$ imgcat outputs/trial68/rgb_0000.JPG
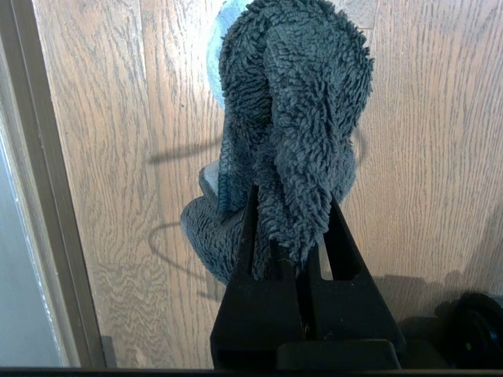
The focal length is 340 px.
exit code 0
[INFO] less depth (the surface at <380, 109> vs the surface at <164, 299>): surface at <380, 109>
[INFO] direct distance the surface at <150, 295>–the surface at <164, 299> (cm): 2.3
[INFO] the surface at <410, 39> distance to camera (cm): 36.7
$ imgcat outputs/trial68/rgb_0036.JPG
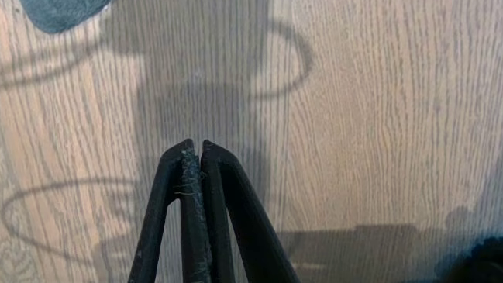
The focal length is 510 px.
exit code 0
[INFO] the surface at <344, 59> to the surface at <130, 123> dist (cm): 18.5
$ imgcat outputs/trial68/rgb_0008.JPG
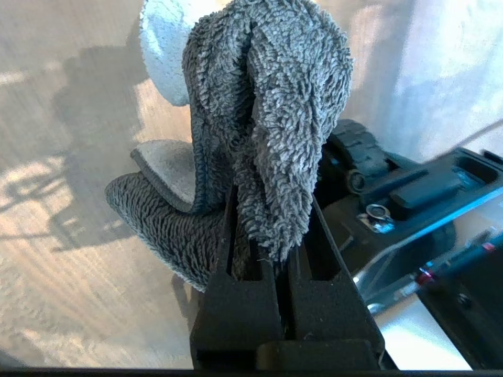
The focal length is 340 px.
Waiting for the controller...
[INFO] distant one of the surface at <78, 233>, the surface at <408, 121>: surface at <408, 121>
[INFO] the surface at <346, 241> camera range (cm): 34.4
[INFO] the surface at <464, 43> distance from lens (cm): 61.3
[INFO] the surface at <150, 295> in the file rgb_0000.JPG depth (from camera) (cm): 52.0
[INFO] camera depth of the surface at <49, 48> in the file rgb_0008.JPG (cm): 31.0
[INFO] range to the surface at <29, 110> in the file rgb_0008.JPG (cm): 33.0
